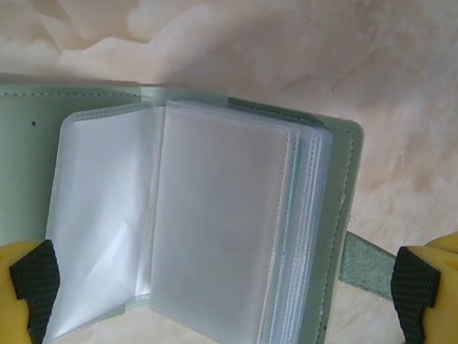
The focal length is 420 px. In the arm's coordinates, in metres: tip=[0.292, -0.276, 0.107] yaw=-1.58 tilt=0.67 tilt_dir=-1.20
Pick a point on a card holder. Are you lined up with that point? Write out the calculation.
Card holder: at (208, 214)
Spot straight below the gripper: (97, 163)
Error right in the picture ≈ 0.032 m
Error up in the picture ≈ -0.021 m
Picture right, in the arm's axes = (cos(yaw), sin(yaw)) = (cos(-1.58), sin(-1.58)) = (-0.009, -1.000)
Picture up, in the arm's axes = (-sin(yaw), cos(yaw)) = (1.000, -0.009)
Move = error right * picture right + error up * picture up = 0.032 * (-0.009, -1.000) + (-0.021) * (1.000, -0.009) = (-0.021, -0.032) m
Goal = tip + move = (0.292, -0.276) + (-0.021, -0.032) = (0.271, -0.308) m
Length of the move = sqrt((-0.021)^2 + (-0.032)^2) = 0.038 m
Lined up (within 0.02 m)? 0.038 >= 0.02, so no
